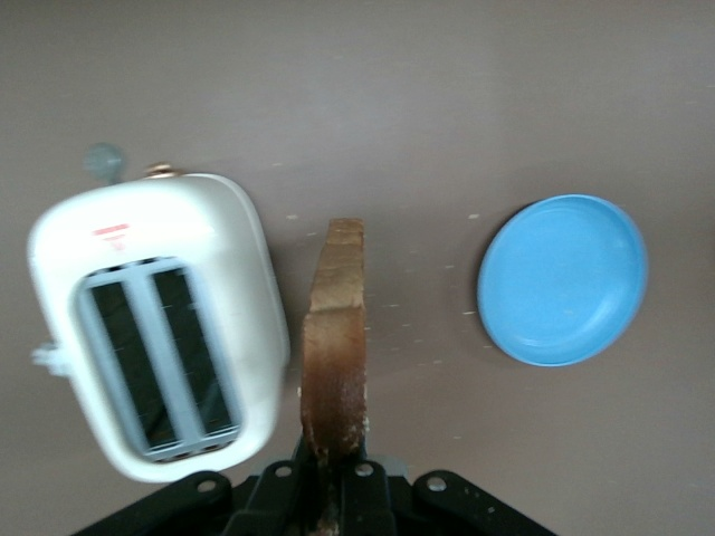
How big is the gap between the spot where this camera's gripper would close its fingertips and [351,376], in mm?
54

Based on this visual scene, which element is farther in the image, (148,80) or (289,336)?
(289,336)

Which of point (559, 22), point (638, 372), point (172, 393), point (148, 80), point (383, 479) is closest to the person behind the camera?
point (383, 479)

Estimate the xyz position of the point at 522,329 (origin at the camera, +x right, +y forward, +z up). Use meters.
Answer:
(0.188, 0.504, -0.067)

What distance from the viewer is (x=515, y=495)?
22.32 inches

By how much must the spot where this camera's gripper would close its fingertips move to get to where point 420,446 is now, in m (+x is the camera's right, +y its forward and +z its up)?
(0.083, 0.367, -0.151)

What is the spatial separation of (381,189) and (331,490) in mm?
365

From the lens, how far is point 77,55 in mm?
392

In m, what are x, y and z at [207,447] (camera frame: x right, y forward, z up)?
(-0.117, 0.325, -0.132)

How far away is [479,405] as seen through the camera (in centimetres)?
53.0

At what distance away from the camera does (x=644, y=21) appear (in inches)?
17.87

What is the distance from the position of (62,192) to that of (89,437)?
0.265m

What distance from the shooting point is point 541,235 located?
48.2 cm

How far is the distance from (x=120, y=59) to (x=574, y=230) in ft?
1.628

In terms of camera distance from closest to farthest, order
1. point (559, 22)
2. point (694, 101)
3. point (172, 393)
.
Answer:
point (172, 393), point (559, 22), point (694, 101)

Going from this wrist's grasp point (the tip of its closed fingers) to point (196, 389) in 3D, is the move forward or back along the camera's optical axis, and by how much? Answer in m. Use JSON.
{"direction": "forward", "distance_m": 0.156}

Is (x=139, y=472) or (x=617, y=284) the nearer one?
(x=139, y=472)

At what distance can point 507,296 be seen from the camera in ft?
1.617

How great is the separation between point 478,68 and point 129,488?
0.601 meters

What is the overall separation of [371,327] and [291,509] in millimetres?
389

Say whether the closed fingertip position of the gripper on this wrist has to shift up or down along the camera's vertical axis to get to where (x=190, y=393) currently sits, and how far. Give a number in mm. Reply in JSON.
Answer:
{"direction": "down", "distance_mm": 27}

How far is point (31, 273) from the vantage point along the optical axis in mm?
426

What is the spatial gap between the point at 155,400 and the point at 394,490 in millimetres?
261

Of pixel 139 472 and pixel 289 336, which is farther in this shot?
pixel 289 336

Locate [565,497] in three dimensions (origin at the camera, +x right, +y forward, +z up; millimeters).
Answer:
(276, 579, -303)

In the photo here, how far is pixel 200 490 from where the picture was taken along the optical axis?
0.349 feet

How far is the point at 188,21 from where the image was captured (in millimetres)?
398
